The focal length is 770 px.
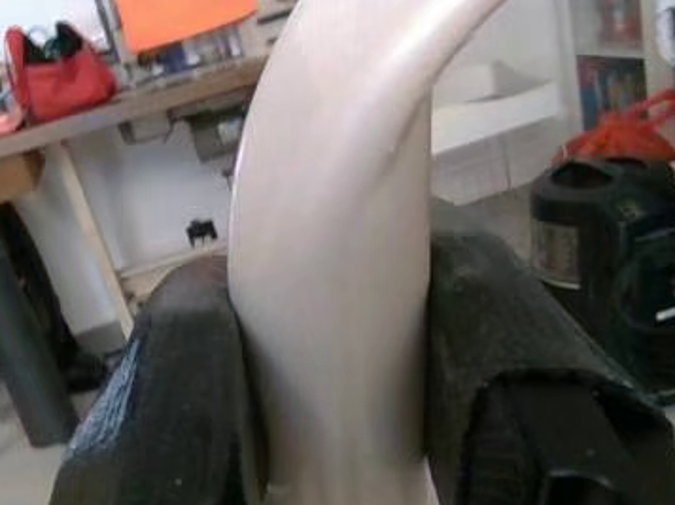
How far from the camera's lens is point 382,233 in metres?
0.067

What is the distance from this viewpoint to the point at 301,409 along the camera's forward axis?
0.077 meters

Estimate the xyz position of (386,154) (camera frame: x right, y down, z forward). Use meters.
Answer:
(0.004, -0.008, 0.063)

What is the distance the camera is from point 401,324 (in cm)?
7.3

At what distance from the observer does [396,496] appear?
0.088m

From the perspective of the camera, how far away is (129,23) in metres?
1.406

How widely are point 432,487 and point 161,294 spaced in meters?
0.039

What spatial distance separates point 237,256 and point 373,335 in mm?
15

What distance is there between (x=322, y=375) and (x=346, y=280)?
1.1cm

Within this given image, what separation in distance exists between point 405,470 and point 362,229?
0.112 feet

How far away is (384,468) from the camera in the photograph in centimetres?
8.4

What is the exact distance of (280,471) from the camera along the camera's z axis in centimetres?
8.4

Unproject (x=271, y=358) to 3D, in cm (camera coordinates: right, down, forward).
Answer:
(-0.7, 1.0, 7.5)

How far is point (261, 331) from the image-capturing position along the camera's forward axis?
0.241 feet

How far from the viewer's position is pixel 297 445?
0.081 metres

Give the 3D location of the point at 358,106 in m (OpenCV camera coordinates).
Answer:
(0.002, -0.012, 0.061)
